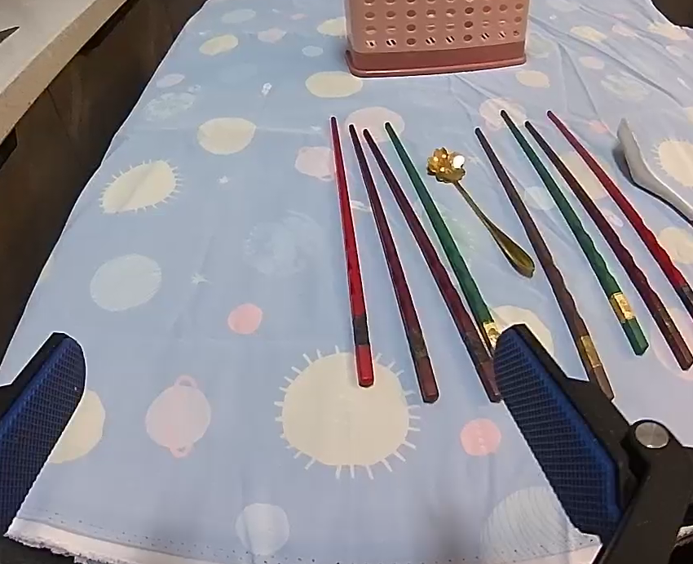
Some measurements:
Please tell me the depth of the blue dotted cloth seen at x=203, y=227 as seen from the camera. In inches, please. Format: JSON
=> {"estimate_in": 12.9}
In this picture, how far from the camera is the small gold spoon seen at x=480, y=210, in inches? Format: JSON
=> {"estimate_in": 12.7}
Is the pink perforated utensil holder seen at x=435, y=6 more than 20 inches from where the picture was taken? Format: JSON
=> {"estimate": false}
